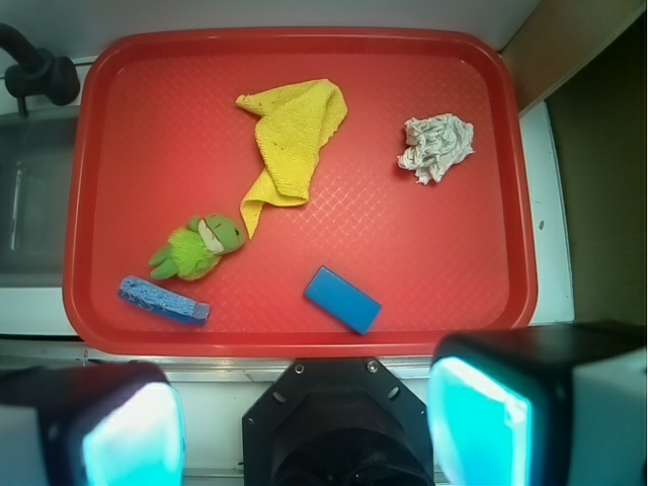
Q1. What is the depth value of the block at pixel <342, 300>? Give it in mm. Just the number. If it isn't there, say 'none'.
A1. 281

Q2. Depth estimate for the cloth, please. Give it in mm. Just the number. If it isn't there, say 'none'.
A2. 293

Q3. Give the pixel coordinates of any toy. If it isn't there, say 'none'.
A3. <193, 247>

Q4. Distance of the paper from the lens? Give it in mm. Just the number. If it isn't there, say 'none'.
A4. 289

